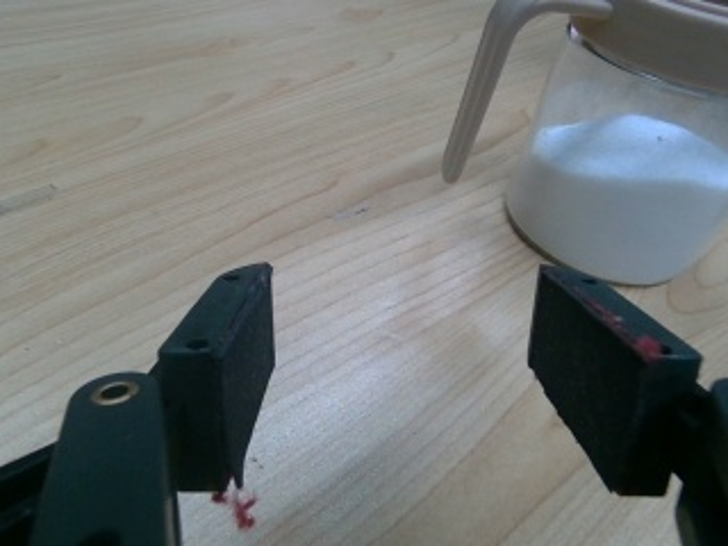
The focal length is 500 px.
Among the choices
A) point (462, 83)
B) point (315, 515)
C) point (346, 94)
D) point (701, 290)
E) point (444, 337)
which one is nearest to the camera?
point (315, 515)

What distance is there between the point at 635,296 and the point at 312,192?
133 millimetres

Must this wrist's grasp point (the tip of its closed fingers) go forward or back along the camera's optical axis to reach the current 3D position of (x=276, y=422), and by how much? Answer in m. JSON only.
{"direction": "forward", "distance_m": 0.023}

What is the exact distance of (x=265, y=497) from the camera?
0.12 meters

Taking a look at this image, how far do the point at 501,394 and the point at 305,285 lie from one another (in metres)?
0.07

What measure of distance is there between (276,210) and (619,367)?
0.15 m

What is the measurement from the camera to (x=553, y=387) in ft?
0.31

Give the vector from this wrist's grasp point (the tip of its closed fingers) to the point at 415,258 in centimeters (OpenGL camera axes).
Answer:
(1.2, 1.3, -7.4)

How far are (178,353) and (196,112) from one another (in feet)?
0.69

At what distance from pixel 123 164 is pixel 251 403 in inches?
6.57

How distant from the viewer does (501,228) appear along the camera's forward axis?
206 millimetres

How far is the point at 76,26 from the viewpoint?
0.30 m

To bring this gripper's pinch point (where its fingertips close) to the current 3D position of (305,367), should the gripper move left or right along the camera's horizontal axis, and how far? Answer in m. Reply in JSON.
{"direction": "left", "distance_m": 0.025}

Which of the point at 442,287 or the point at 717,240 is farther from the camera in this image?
the point at 717,240

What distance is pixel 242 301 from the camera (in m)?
0.08

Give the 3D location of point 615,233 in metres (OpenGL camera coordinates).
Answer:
(0.088, 0.014, -0.174)

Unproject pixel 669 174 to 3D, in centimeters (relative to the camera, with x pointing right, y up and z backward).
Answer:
(9.6, 3.1, -15.6)

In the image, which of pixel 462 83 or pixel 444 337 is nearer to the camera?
pixel 444 337

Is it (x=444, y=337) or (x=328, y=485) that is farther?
(x=444, y=337)

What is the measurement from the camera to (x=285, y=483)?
125 millimetres

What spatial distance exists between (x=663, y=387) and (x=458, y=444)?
0.254 ft

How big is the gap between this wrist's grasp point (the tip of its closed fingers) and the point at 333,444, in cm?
4.7

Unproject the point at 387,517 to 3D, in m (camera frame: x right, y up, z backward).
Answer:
(0.006, -0.060, -0.122)

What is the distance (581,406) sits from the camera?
8.4cm

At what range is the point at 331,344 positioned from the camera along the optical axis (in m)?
0.16

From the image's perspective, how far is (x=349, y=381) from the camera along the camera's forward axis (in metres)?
0.15

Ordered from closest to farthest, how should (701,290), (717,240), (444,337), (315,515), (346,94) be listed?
(315,515)
(444,337)
(701,290)
(717,240)
(346,94)
